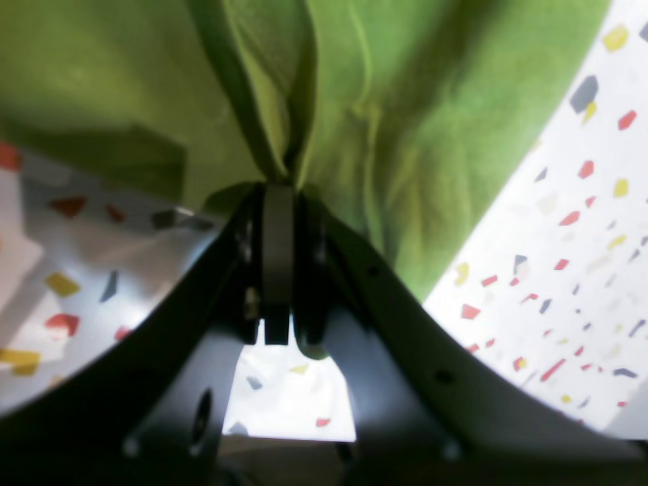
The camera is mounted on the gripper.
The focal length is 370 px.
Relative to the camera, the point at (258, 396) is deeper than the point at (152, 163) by 0.05 m.
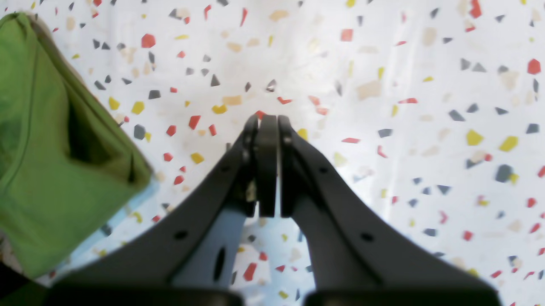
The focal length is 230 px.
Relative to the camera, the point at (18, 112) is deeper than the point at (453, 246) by 0.04 m.
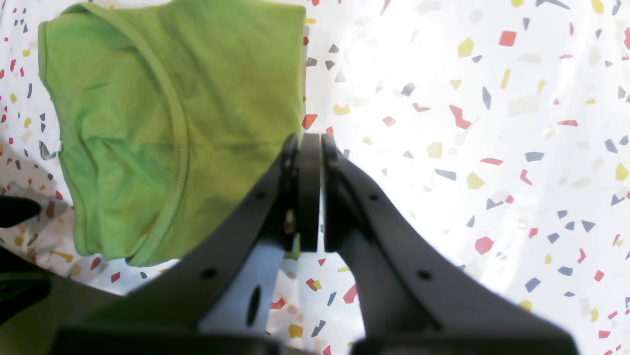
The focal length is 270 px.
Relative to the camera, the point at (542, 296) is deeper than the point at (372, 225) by 0.13 m.
